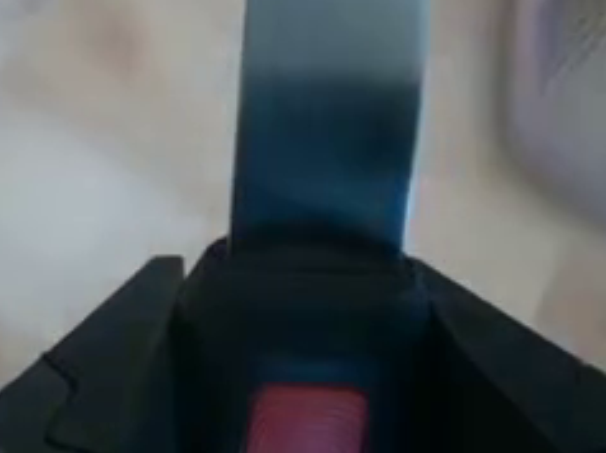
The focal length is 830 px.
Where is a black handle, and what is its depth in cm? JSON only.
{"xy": [299, 324], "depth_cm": 7.9}
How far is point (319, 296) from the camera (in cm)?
8.1
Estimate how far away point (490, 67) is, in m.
0.34
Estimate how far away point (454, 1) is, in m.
0.35
